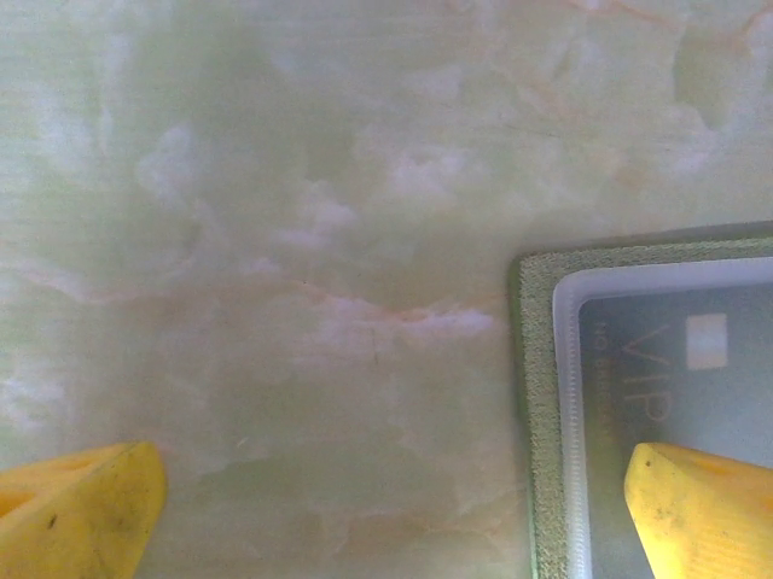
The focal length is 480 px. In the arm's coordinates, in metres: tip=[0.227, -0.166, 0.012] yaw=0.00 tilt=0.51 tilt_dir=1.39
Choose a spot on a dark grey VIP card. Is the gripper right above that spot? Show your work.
Dark grey VIP card: at (667, 350)
Where the gripper would land: (390, 433)
Error right in the image: about 0.059 m
Error up in the image: about 0.017 m
Image right, in the arm's axes = (cos(yaw), sin(yaw)) = (cos(0.00), sin(0.00)) = (1.000, 0.000)
Image up, in the arm's axes = (-sin(yaw), cos(yaw)) = (0.000, 1.000)
Move = error right * image right + error up * image up = 0.059 * (1.000, 0.000) + 0.017 * (0.000, 1.000) = (0.059, 0.017) m
Target = tip + move = (0.227, -0.166) + (0.059, 0.017) = (0.286, -0.149) m
Length of the move = sqrt(0.059^2 + 0.017^2) = 0.061 m
Lined up (within 0.02 m)? 0.061 >= 0.02, so no
